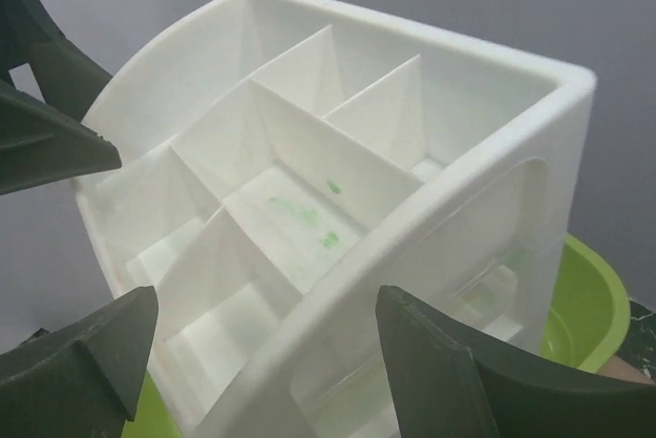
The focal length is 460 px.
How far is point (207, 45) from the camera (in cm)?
28.9
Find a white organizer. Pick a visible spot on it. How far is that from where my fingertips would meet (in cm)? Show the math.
Where the fingertips would meet: at (265, 296), depth ≈ 14.9 cm
White organizer: at (350, 143), depth ≈ 19.7 cm
Forward = object depth - fingertip depth = 19.7 - 14.9 = 4.8 cm
Right of the fingertips ≈ 3.6 cm
Down from the fingertips ≈ -6.0 cm
Total distance = √(forward² + right² + down²) = √(4.8² + 3.6² + (-6.0)²) = 8.5 cm
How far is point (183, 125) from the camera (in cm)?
29.4
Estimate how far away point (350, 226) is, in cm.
22.4
